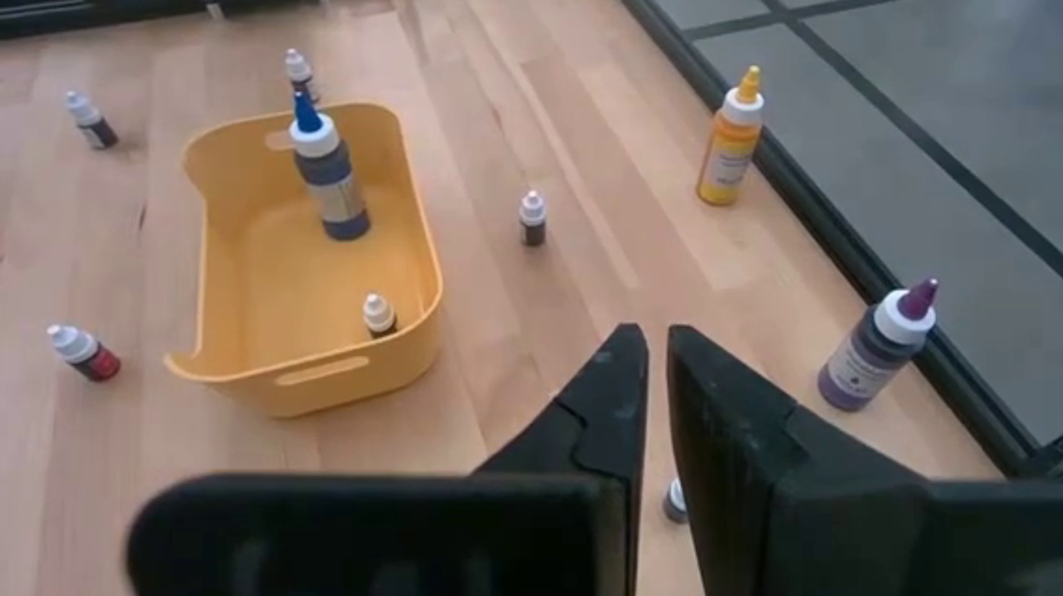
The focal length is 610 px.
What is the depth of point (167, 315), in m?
0.41
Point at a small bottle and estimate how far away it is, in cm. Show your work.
Location: (81, 351)
Edges: (49, 326), (113, 375)
Apparent size = sqrt((113 - 49)**2 + (375 - 326)**2) = 81 px
Real size ~ 4.5 cm
Distance = focal length * real size / apparent size = 610 * 4.5 / 81 = 33.9 cm
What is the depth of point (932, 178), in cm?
173.4
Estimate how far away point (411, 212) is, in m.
0.45
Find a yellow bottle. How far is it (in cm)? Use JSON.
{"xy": [739, 115], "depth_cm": 43.5}
